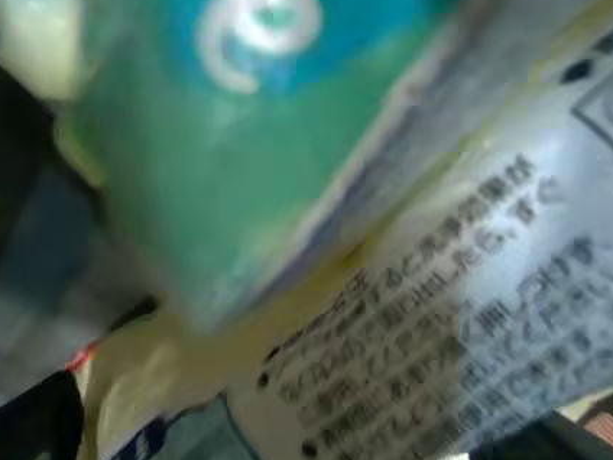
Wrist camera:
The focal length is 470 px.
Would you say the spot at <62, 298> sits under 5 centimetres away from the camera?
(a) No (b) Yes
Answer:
a
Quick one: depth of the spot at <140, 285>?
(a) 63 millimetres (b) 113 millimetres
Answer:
b
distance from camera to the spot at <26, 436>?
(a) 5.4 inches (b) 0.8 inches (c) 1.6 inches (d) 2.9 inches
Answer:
d
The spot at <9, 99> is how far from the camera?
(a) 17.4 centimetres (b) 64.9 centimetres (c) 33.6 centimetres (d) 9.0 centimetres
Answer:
d
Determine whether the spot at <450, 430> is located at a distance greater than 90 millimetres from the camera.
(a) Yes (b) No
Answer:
b
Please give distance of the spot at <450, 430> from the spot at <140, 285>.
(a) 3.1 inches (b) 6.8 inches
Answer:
a
